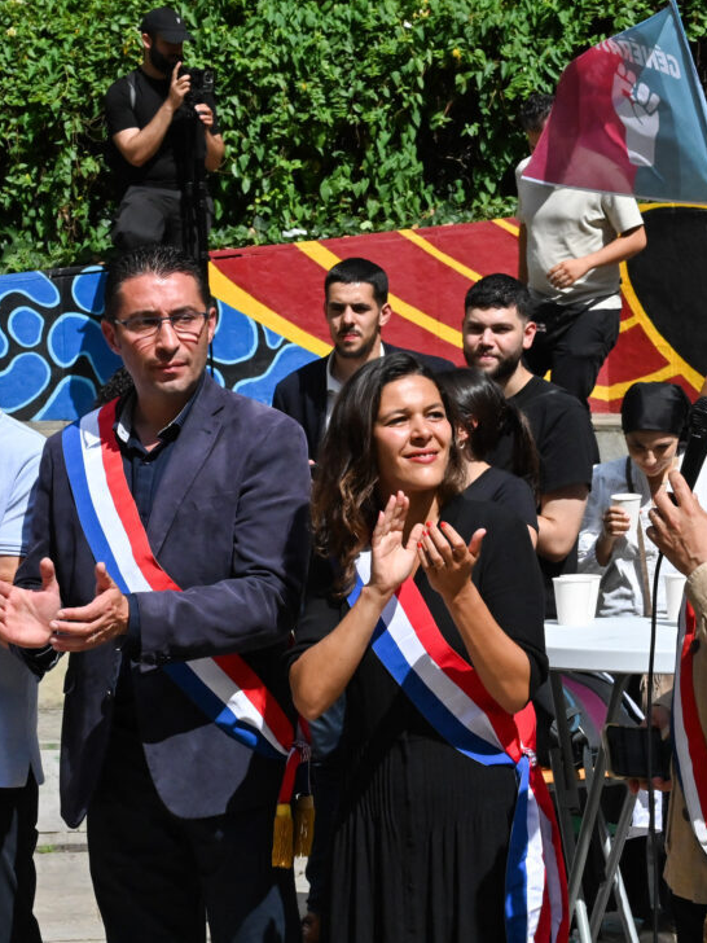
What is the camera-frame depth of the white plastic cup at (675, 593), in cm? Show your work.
Edges: (675, 570), (665, 618)
Real size across the view: about 13.7 cm
Size in the image = sqrt((675 - 665)^2 + (618 - 570)^2) = 49 px
Focal length: about 1690 px
Depth = focal length * real size / size in the image = 1690 * 13.7 / 49 = 472.5 cm
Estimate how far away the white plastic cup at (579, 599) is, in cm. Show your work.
Edges: (576, 573), (576, 626)
Real size across the view: about 14.5 cm
Size in the image = 626 - 573 = 53 px
Depth = focal length * real size / size in the image = 1690 * 14.5 / 53 = 462.4 cm
